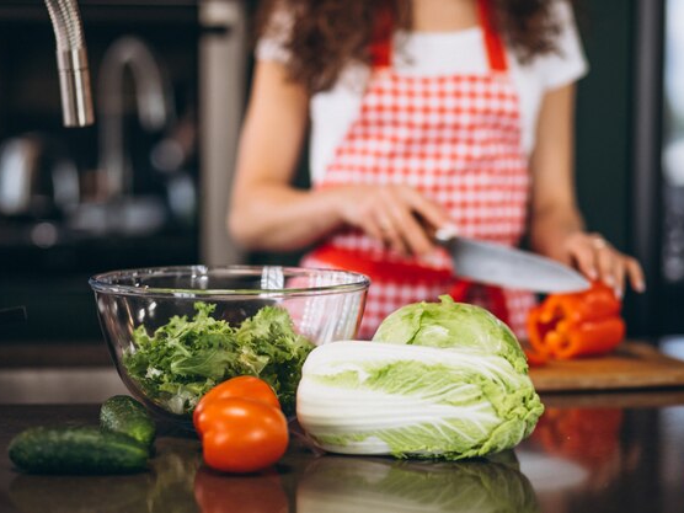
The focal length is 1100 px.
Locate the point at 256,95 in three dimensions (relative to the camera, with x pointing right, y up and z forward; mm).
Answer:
(-177, 334, 2280)

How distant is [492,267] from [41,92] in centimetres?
219

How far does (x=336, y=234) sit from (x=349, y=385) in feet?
4.11

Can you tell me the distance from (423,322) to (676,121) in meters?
2.47

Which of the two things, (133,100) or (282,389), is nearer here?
(282,389)

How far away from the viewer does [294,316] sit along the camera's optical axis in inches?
46.0

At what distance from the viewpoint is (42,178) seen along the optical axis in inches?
140

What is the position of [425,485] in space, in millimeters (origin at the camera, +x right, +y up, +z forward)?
(76, -209, 1005)

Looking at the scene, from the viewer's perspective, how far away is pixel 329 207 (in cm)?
207

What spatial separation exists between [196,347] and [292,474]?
17 centimetres

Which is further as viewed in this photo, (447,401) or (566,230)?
(566,230)

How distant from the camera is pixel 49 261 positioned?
321 centimetres

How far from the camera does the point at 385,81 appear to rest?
7.44 feet

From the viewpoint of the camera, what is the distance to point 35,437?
1013mm

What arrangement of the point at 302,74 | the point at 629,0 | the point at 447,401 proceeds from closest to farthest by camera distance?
the point at 447,401 < the point at 302,74 < the point at 629,0

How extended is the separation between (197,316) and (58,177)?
103 inches

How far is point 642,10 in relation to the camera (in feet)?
10.8

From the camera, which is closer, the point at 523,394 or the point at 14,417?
the point at 523,394

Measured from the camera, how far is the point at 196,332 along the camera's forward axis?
3.65ft

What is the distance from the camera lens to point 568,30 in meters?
2.47

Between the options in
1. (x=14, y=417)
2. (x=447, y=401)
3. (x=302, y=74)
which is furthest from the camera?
(x=302, y=74)

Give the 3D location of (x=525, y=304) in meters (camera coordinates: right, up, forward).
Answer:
(0.39, -0.10, 2.35)

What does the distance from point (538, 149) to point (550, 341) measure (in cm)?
70
